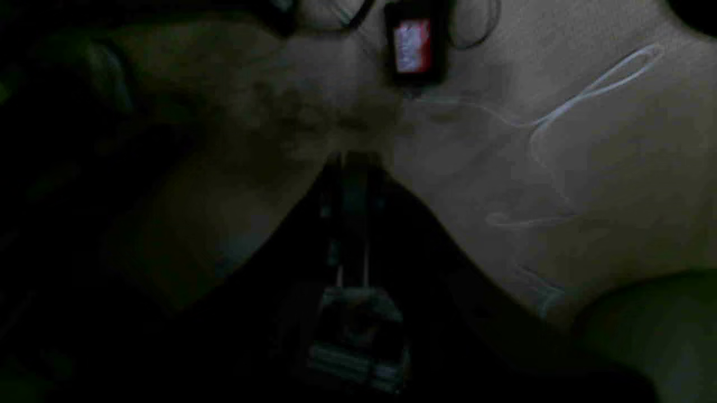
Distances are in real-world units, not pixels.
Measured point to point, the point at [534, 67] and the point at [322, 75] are 9.0 cm apart.
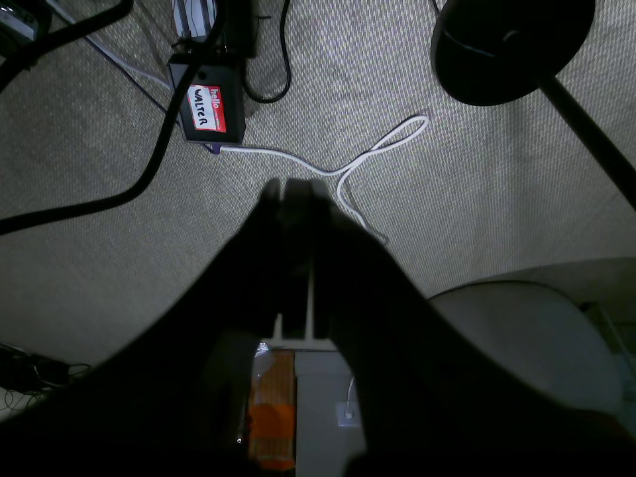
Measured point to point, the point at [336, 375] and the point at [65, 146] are 115.7 cm apart.
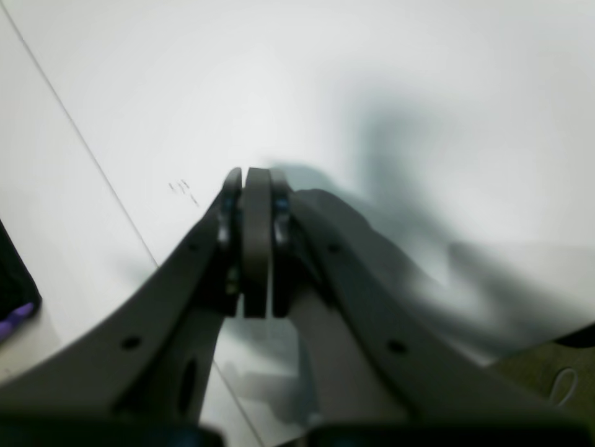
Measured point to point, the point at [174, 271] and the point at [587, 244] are 13.1 cm apart.
